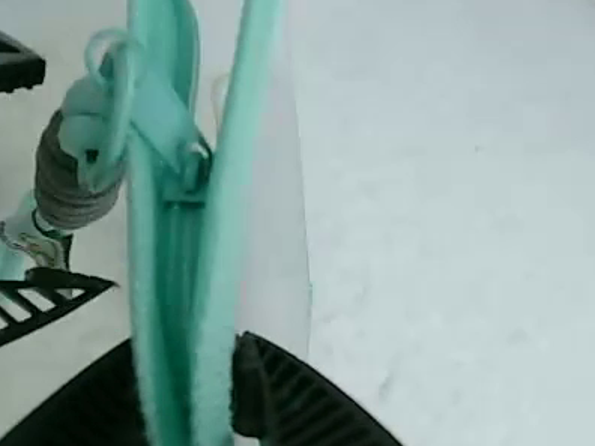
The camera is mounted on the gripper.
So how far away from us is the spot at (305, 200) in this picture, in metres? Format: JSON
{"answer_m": 0.343}

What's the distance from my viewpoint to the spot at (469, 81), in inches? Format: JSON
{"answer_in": 15.2}

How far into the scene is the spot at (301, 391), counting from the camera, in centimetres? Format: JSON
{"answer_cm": 11.5}

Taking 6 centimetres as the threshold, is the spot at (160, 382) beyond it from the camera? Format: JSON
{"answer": true}

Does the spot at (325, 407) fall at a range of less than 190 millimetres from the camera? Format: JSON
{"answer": true}

